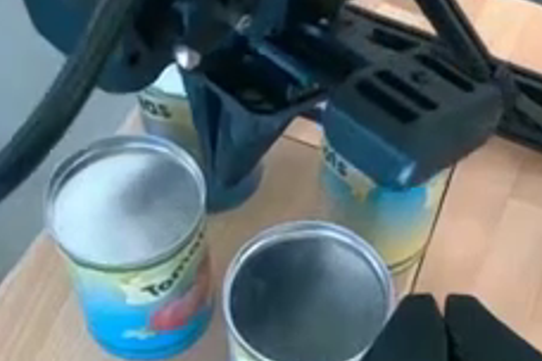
Report the depth value at the blue-labelled can at column 129, row 184. Report lengths in inches. Round it.
approximately 13 in
Measure the width of the blue-labelled can at column 129, row 184 from the image. Report lengths in inches. Round it.
approximately 2 in
